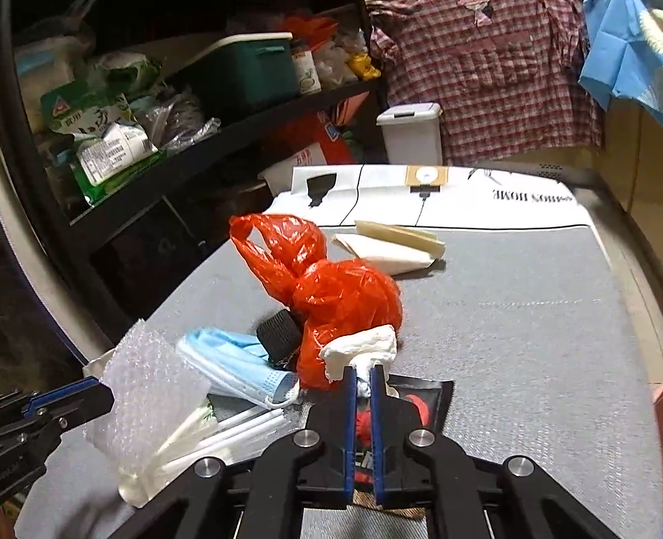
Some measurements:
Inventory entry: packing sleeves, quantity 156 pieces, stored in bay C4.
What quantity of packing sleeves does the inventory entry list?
156 pieces
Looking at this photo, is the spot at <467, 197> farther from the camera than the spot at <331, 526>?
Yes.
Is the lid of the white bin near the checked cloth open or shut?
Shut
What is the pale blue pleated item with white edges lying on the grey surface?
It is a disposable face mask.
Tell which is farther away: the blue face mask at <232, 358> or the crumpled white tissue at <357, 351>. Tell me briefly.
The blue face mask is the farther one.
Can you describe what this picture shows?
A black gripper reaches over a grey-covered surface holding a red plastic bag, a face mask, bubble wrap and other small items, with a cluttered shelf and a checked cloth behind.
